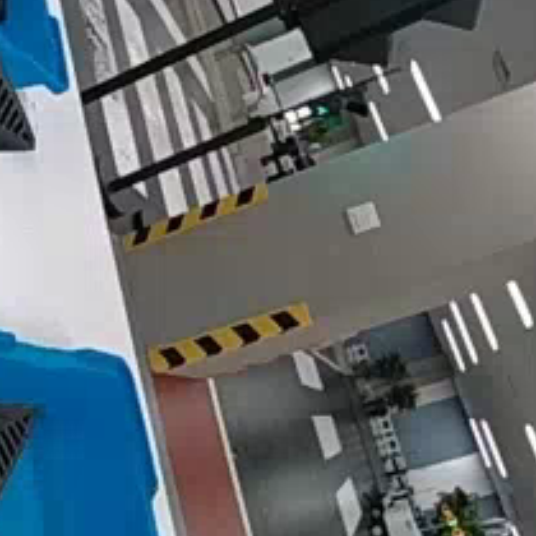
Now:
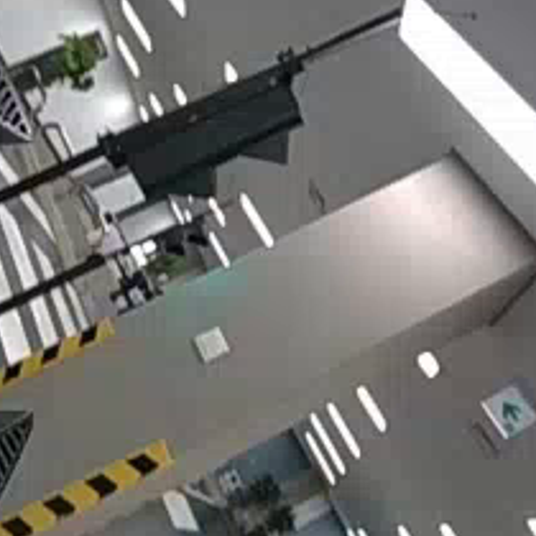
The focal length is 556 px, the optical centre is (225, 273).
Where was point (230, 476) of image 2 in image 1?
[358, 348]
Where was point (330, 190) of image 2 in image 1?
[519, 62]
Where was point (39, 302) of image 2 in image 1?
[197, 162]
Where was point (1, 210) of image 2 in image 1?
[166, 67]
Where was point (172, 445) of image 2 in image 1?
[313, 308]
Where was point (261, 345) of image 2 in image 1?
[415, 225]
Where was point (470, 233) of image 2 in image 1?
out of view
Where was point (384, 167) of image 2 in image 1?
out of view
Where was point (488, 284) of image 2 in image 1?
out of view
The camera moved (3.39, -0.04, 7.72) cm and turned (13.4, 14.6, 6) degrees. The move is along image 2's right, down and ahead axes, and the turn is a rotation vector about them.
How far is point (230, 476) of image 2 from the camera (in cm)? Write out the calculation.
Same point in image 1: (358, 348)
Lens distortion: small
With the camera's turn undone = (358, 348) rotated by (-13.4, -14.6, -6) degrees = (231, 476)
Disparity in x = 231 - 230 = 1 px, too small to triangulate
Depth by eye ~ 1019.6 cm
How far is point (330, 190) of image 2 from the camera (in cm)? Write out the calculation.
Same point in image 1: (519, 62)
Lens distortion: small
With the camera's turn undone = (519, 62) rotated by (-13.4, -14.6, -6) degrees = (331, 195)
Disparity in y = 195 - 190 = 5 px, too small to triangulate
Depth by eye ~ 454.0 cm
